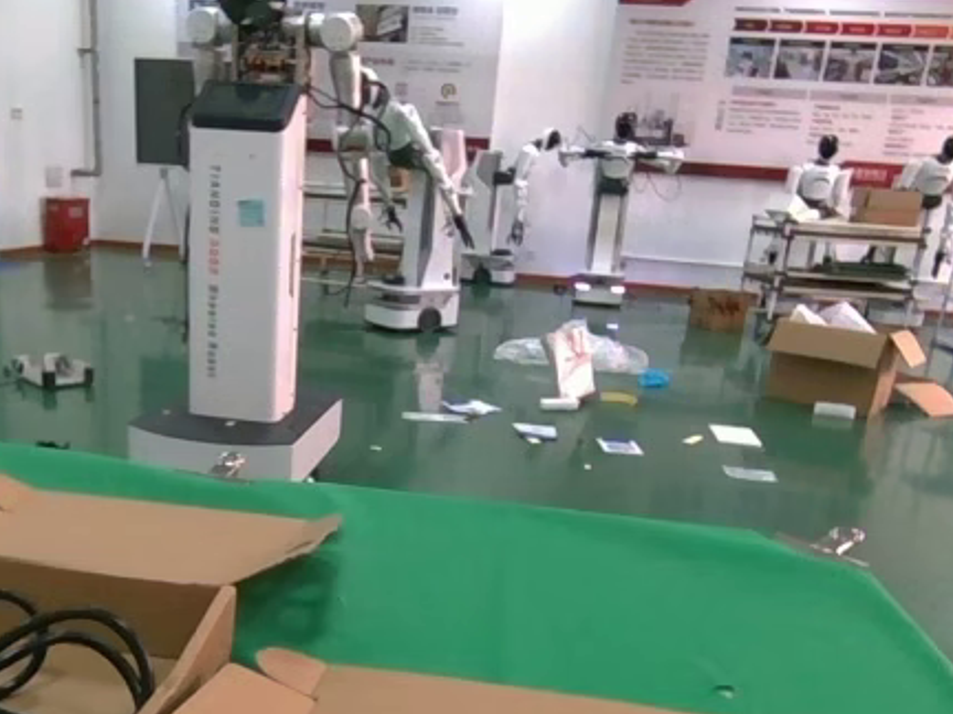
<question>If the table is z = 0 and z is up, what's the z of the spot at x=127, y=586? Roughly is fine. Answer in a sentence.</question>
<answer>Relative to the table, the height of the spot at x=127, y=586 is 4 cm.</answer>
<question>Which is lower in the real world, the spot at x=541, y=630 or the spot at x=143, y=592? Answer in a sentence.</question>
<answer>Of the spot at x=541, y=630 and the spot at x=143, y=592, the spot at x=541, y=630 is lower.</answer>
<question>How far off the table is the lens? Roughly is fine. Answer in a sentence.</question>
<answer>The camera is 28 cm above the table.</answer>
